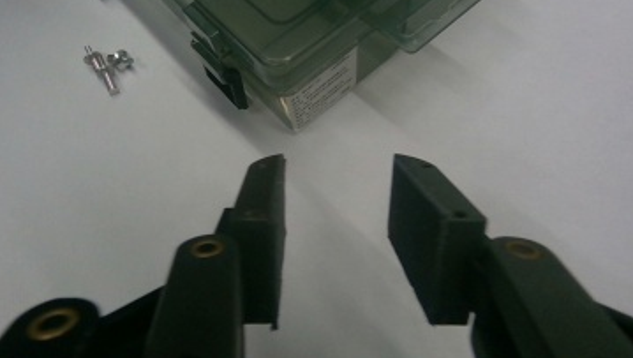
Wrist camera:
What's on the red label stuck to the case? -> The label is white, with printed text.
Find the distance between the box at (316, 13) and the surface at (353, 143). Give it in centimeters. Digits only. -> 5.5
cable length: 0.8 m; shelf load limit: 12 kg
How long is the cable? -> 0.8 m
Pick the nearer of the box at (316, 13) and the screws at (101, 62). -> box
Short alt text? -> Gripper facing a plastic case and small metal parts
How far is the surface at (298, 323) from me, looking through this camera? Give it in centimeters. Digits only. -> 13.8
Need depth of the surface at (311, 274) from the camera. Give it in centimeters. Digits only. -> 14.4
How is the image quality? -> It's rather dim and grainy, with soft focus.
